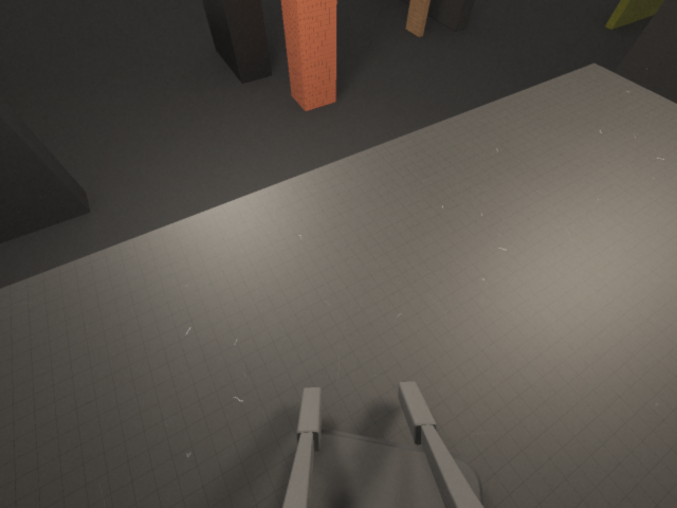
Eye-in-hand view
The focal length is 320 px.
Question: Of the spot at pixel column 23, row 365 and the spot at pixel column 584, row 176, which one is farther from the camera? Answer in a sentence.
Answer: The spot at pixel column 584, row 176 sits farther back.

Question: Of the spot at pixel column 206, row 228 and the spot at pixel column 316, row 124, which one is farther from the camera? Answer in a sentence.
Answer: The spot at pixel column 316, row 124 sits farther back.

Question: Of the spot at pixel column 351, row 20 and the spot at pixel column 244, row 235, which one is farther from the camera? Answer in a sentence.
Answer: The spot at pixel column 351, row 20 sits farther back.

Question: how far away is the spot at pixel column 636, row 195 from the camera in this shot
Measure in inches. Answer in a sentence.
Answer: The depth is 9.4 inches.

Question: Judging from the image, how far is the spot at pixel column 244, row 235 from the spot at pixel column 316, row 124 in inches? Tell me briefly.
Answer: Straight line: 55.0 inches.

